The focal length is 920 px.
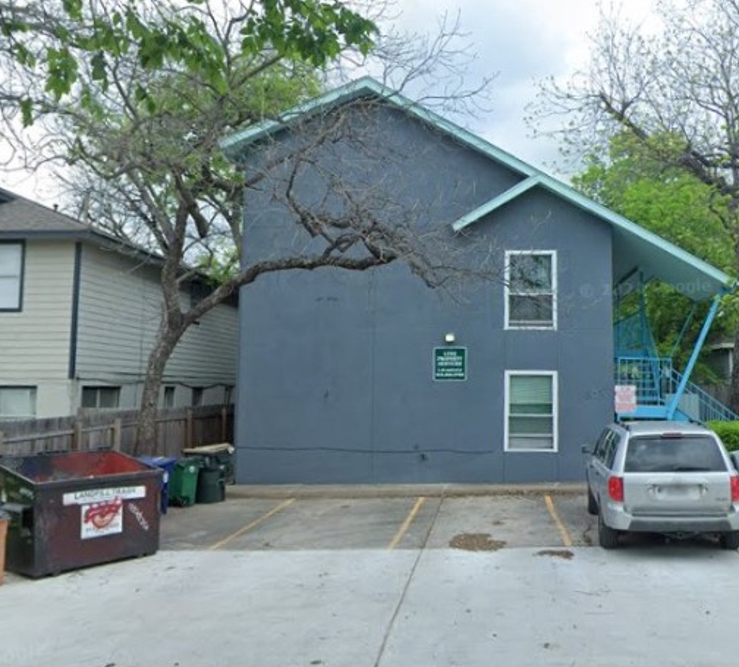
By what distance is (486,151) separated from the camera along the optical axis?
1750cm

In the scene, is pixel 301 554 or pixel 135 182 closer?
pixel 301 554

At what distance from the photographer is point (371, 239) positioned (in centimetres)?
1464

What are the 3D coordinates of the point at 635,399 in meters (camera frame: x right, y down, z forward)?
(5.29, 1.32, 17.98)

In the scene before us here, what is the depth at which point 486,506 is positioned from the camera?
598 inches

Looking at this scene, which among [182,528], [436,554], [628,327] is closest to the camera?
[436,554]

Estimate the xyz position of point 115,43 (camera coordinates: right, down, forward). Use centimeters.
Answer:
(-189, -217, 687)

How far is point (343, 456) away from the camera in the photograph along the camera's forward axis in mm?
17750

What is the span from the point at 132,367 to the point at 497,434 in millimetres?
9734

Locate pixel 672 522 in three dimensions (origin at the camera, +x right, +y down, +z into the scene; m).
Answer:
(3.52, 2.20, 10.58)

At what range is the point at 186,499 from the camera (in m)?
16.2

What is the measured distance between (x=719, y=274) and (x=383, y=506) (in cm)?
766

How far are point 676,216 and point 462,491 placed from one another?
61.5 ft

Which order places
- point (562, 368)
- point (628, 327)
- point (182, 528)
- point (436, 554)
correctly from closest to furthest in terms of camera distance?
point (436, 554) → point (182, 528) → point (562, 368) → point (628, 327)

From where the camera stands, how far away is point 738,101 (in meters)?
15.0

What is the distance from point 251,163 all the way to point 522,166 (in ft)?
16.9

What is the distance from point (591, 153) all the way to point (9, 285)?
1258 cm

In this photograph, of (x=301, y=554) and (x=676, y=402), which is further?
(x=676, y=402)

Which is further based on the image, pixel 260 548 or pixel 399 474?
pixel 399 474

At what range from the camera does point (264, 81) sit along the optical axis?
694 inches

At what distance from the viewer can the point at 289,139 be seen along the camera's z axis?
16295 millimetres

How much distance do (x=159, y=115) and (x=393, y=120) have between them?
5794mm

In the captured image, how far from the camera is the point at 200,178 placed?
48.9 feet
